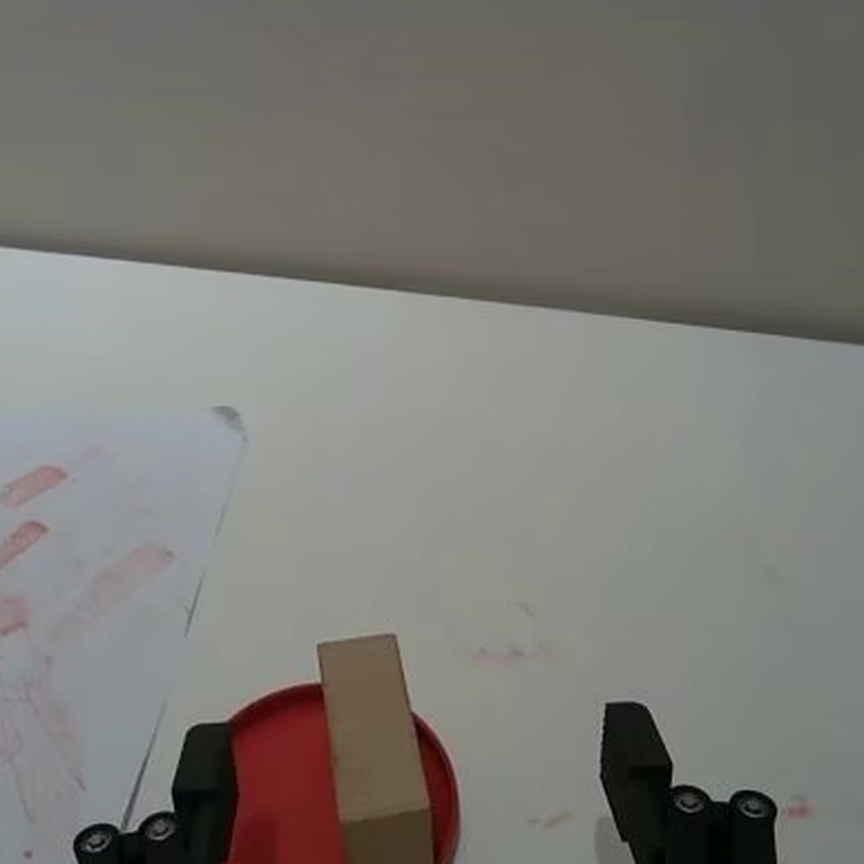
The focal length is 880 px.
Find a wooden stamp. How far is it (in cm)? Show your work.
Pixel: (371, 760)
Opposite edges: (333, 770), (421, 756)
Size in pixels = √((421 - 333)² + (770 - 756)²) = 89 px
True size ≈ 1.8 cm
Depth = focal length · true size / size in pixels = 880 · 1.8 / 89 = 17.8 cm
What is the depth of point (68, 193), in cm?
38.7
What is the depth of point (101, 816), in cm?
21.0
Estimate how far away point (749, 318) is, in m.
0.352
